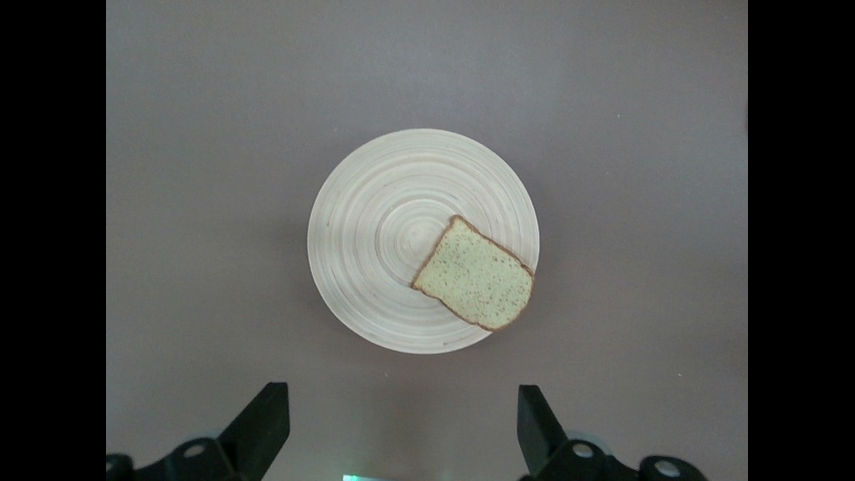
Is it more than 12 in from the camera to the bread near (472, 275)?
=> yes
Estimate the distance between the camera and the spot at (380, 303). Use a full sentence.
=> The distance between the lens and the spot at (380, 303) is 21.2 in.
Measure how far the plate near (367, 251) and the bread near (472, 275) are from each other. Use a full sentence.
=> The actual distance between the plate near (367, 251) and the bread near (472, 275) is close to 5.7 in.
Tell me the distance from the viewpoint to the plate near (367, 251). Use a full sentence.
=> Measured from the camera, the plate near (367, 251) is 20.8 in away.
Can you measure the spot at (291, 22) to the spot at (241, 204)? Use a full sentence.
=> Measured point to point, the spot at (291, 22) and the spot at (241, 204) are 9.4 in apart.
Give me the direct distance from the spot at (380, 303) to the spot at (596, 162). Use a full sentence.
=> The straight-line distance between the spot at (380, 303) and the spot at (596, 162) is 13.9 in.
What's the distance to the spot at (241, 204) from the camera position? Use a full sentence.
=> The camera sees the spot at (241, 204) at a depth of 20.5 in.
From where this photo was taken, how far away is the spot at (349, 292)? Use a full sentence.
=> The camera's distance to the spot at (349, 292) comes out to 20.7 in.
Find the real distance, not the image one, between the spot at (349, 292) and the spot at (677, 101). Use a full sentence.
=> In the real scene, the spot at (349, 292) and the spot at (677, 101) are separated by 19.9 in, point to point.
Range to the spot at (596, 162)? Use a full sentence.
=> The scene depth at the spot at (596, 162) is 20.7 in.
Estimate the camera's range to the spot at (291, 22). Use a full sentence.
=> The picture puts the spot at (291, 22) at a depth of 18.6 in.
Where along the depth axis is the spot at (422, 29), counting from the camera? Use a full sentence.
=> The spot at (422, 29) sits 18.9 in from the camera.
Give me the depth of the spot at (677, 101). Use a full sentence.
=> The range from the camera to the spot at (677, 101) is 20.1 in.
